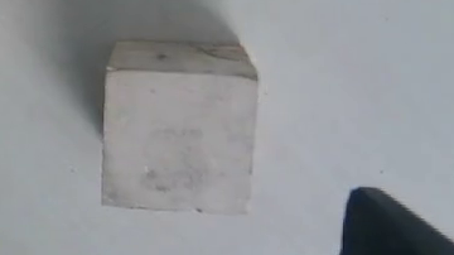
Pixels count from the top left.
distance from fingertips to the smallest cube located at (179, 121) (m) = 0.042
